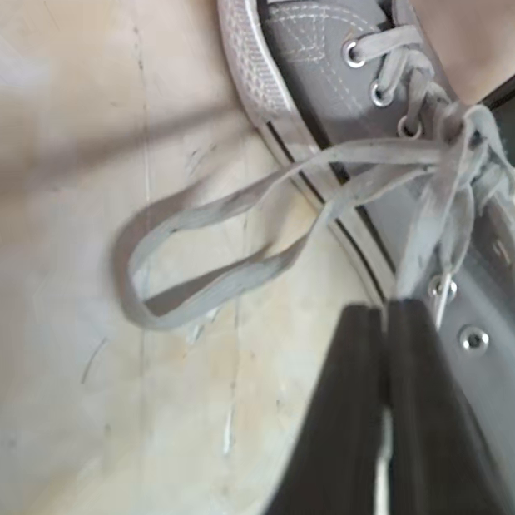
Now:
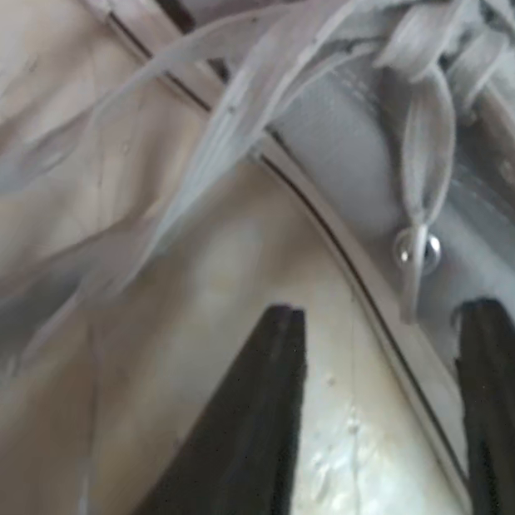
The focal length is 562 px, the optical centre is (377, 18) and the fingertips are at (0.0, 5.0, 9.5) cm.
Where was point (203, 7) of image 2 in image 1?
[335, 131]
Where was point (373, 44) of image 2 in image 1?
[434, 168]
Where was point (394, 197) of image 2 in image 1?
[435, 255]
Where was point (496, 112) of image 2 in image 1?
[497, 210]
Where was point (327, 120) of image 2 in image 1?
[401, 206]
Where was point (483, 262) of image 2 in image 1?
[480, 301]
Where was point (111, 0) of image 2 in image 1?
[274, 115]
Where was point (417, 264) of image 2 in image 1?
[443, 297]
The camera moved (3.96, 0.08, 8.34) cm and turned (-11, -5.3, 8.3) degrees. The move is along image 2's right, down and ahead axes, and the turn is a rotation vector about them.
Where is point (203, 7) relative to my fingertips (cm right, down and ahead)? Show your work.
Match in image 1: (335, 131)
Lens distortion: small
Corrected for the turn = (335, 131) rotated by (11, 5.3, -8.3) degrees = (396, 23)
Shift in x = 396 - 203 = 193 px
Pixels from centre = 396 - 377 = 19 px
Depth = (focal length * move right - pixels from centre * move ahead) / shift = (562 * 3.96 - 19 * 8.34) / 193 = (2225.52 - 158.46) / 193 = 2067.06 / 193 = 10.7 cm
Right of the camera = (x - centre x) * depth / focal length = (203 - 377) * 10.7 / 562 = -3.3 cm
Down from the camera = (y - centre y) * depth / focal length = (7 - 18) * 10.7 / 562 = -0.2 cm
Offset = (right, down, depth) - fingertips = (-3.3, -0.2, 10.7) - (0.0, 5.0, 9.5) = (-3.3, -5.2, 1.2) cm
Between the fingers? no
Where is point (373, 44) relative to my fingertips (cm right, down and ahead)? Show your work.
Match in image 1: (434, 168)
Lens distortion: small
Corrected for the turn = (434, 168) rotated by (11, 5.3, -8.3) degrees = (498, 45)
Shift in x = 498 - 373 = 125 px
Pixels from centre = 498 - 377 = 121 px
Depth = (focal length * move right - pixels from centre * move ahead) / shift = (562 * 3.96 - 121 * 8.34) / 125 = (2225.52 - 1009.14) / 125 = 1216.38 / 125 = 9.7 cm
Right of the camera = (x - centre x) * depth / focal length = (373 - 377) * 9.7 / 562 = -0.1 cm
Down from the camera = (y - centre y) * depth / focal length = (44 - 18) * 9.7 / 562 = 0.4 cm
Offset = (right, down, depth) - fingertips = (-0.1, 0.4, 9.7) - (0.0, 5.0, 9.5) = (-0.1, -4.6, 0.2) cm
Between the fingers? no
